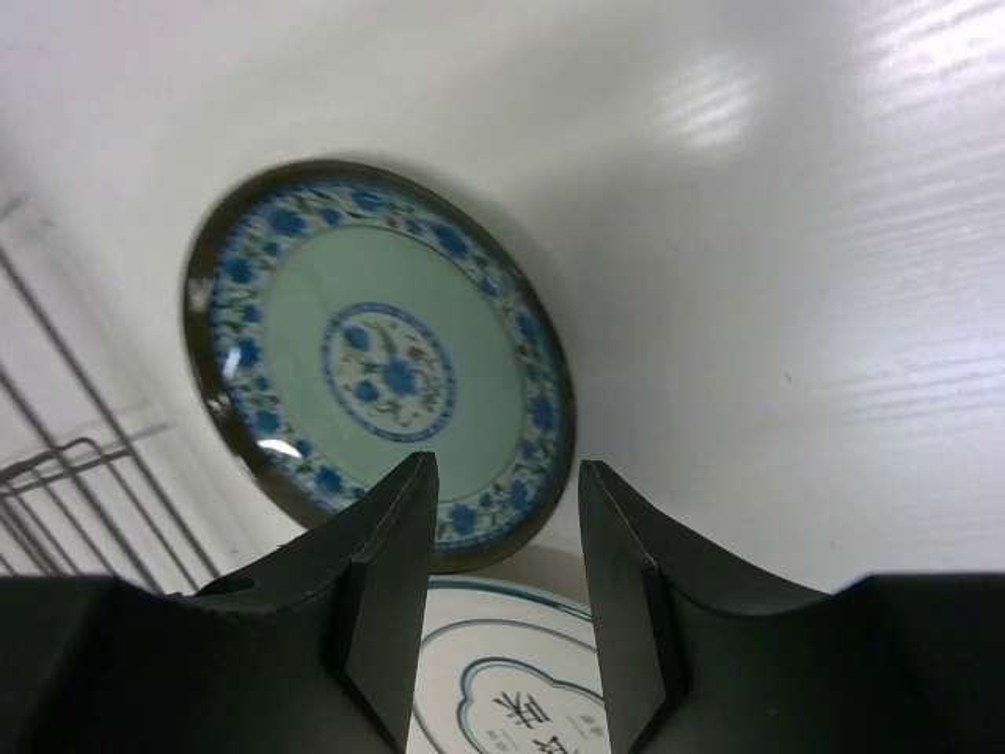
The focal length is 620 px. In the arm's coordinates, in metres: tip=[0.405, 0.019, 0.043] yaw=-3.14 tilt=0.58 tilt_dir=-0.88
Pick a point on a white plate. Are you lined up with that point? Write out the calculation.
White plate: at (507, 679)
Spot straight below the gripper: (561, 398)
Gap right in the image ≈ -0.022 m
Gap up in the image ≈ -0.141 m
Image right, in the arm's axes = (cos(yaw), sin(yaw)) = (cos(-3.14), sin(-3.14)) = (-1.000, -0.002)
Image up, in the arm's axes = (-sin(yaw), cos(yaw)) = (0.002, -1.000)
Move = gap right × image right + gap up × image up = -0.022 × (-1.000, -0.002) + (-0.141) × (0.002, -1.000) = (0.022, 0.141) m
New position = tip + move = (0.405, 0.019) + (0.022, 0.141) = (0.427, 0.160) m
Distance to move = √(0.022² + 0.141²) = 0.143 m
Lined up (within 0.02 m)? 0.143 ≥ 0.02, so no
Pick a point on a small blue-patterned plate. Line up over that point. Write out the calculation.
Small blue-patterned plate: at (365, 330)
Spot straight below the gripper: (561, 398)
Gap right in the image ≈ -0.071 m
Gap up in the image ≈ 0.012 m
Image right, in the arm's axes = (cos(yaw), sin(yaw)) = (cos(-3.14), sin(-3.14)) = (-1.000, -0.002)
Image up, in the arm's axes = (-sin(yaw), cos(yaw)) = (0.002, -1.000)
Move = gap right × image right + gap up × image up = -0.071 × (-1.000, -0.002) + 0.012 × (0.002, -1.000) = (0.071, -0.012) m
New position = tip + move = (0.405, 0.019) + (0.071, -0.012) = (0.476, 0.007) m
Distance to move = √(0.071² + (-0.012)²) = 0.072 m
Lined up before the move (within 0.02 m)? 0.072 ≥ 0.02, so no
